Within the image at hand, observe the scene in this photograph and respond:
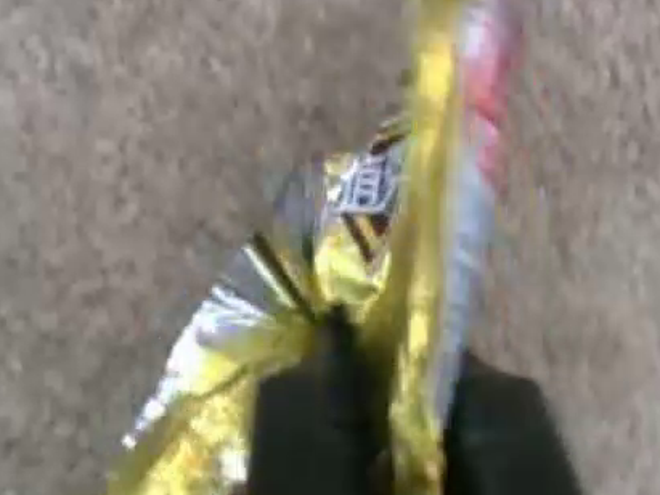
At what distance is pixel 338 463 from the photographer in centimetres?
9.9

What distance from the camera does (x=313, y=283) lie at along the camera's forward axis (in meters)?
0.127

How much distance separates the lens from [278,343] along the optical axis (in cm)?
12.5

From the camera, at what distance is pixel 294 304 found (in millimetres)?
127
